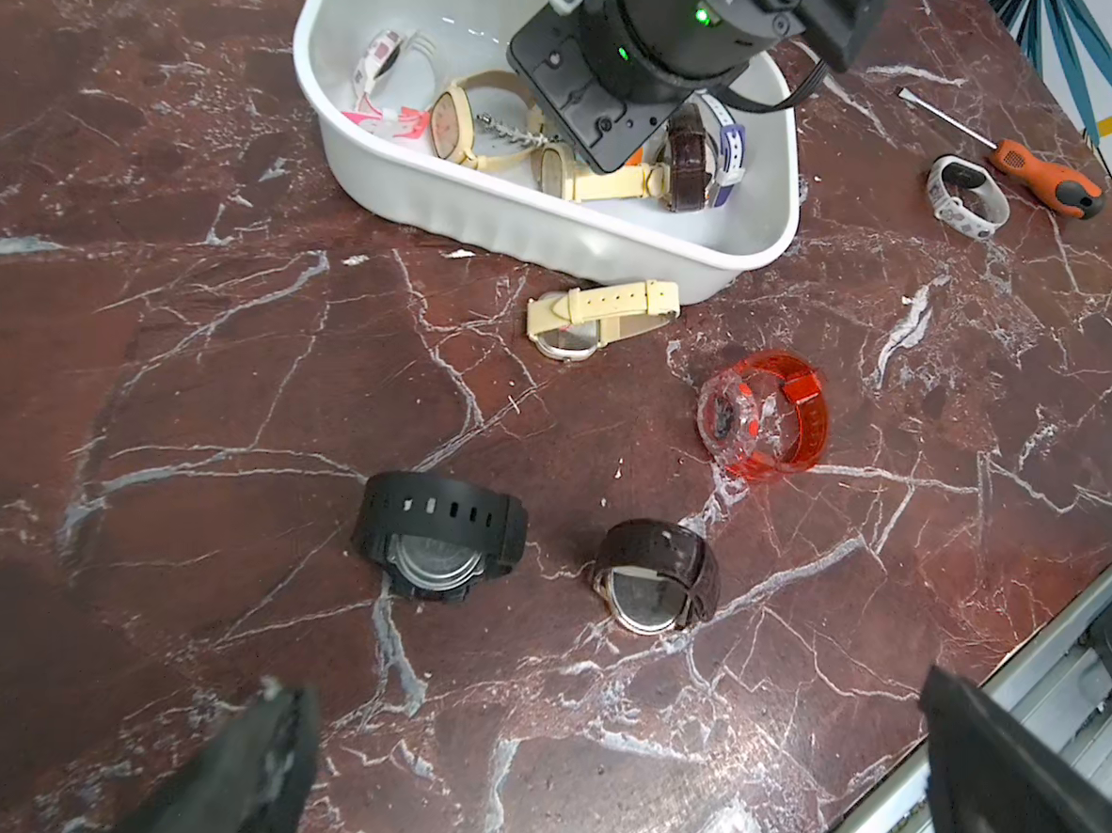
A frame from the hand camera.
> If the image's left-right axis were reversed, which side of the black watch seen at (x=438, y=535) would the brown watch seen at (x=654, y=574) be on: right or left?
left
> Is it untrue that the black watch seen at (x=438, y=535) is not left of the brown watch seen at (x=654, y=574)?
yes
